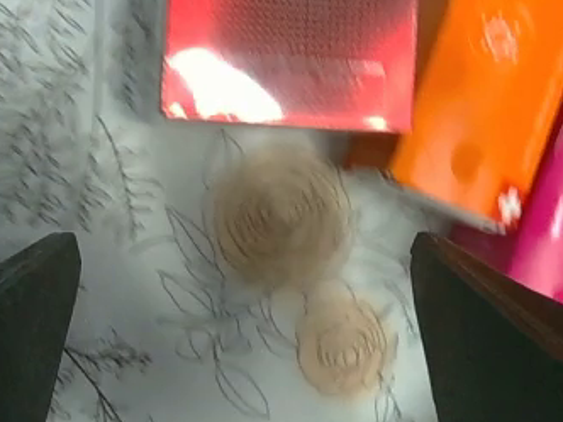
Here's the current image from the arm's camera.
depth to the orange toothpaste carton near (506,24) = 0.16 metres
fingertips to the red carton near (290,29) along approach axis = 0.03 metres
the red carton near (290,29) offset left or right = 0.01 metres right
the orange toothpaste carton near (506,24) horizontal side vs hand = Right
